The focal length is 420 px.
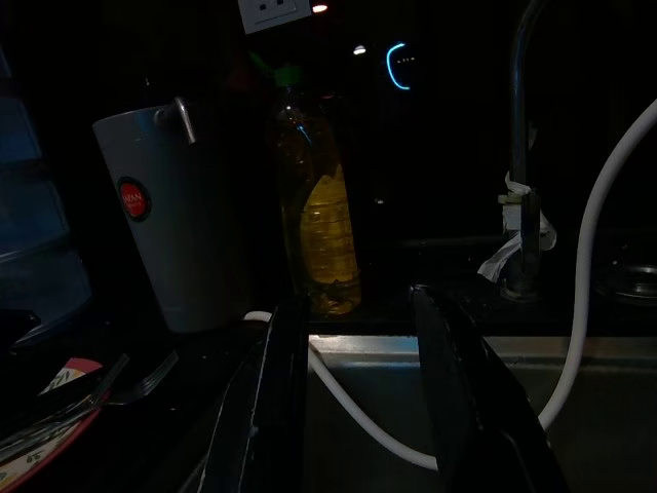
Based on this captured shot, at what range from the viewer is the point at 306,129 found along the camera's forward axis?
1.343 ft

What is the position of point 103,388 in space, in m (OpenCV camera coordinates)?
(-0.185, 0.124, 0.330)

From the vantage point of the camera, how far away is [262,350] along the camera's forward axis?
0.266 feet

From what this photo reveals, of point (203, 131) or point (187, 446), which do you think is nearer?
point (187, 446)

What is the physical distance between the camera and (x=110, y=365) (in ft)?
1.189

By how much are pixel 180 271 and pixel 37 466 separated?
203 millimetres

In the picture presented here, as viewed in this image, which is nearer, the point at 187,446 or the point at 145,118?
the point at 187,446

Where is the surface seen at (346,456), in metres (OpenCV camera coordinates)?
(0.016, 0.225, 0.415)

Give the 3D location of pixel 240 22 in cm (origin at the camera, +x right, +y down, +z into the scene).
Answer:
(-10.0, -23.9, 45.8)

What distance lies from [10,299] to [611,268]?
2.207 ft

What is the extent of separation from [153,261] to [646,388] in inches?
18.47

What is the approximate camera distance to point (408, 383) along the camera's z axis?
394 millimetres

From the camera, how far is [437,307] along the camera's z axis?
94mm

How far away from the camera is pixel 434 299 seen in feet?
0.322

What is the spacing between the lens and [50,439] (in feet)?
0.985

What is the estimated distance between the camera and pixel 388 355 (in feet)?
1.315

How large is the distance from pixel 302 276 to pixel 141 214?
0.184m

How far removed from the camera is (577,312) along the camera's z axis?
0.344 metres

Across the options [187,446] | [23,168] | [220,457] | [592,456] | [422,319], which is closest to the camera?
[220,457]

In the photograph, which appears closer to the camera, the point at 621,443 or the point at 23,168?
the point at 621,443

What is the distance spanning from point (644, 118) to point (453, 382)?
0.279m

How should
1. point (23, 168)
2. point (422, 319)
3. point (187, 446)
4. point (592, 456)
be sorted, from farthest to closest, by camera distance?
point (23, 168) > point (592, 456) > point (187, 446) > point (422, 319)

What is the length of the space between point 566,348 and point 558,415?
0.058 metres
